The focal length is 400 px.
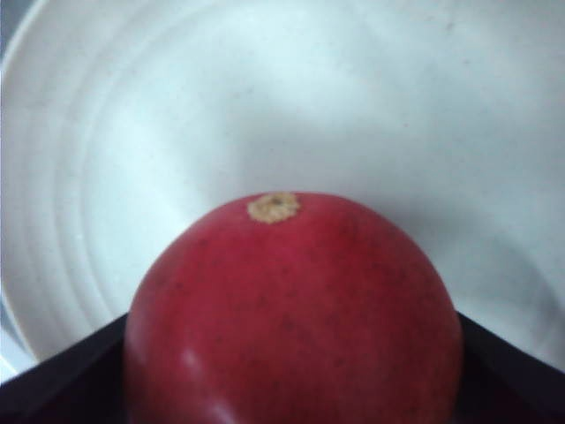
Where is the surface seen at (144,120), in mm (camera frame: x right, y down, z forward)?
(-45, -28, 125)

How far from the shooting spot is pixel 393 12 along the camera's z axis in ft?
0.348

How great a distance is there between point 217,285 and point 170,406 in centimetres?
2.1

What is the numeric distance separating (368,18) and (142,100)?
0.228 ft

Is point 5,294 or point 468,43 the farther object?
point 5,294

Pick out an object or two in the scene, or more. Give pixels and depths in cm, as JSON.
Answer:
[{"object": "pale plate", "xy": [133, 133], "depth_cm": 12.6}, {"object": "pomegranate", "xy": [291, 318], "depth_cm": 6.7}]

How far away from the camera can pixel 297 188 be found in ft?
0.415

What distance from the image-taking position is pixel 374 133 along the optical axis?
11.7 centimetres

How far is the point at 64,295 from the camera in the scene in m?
0.143

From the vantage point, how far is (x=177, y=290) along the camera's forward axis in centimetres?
7.5

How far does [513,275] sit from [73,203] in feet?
0.464

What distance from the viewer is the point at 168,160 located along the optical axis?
0.431 feet

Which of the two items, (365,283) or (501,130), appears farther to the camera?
(501,130)

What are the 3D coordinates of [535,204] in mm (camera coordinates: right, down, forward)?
(69, -2, 113)

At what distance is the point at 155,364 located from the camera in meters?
0.071

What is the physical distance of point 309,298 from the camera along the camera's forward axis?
6.8 cm

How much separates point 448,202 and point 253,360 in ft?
0.263

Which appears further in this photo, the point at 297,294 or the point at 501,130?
the point at 501,130
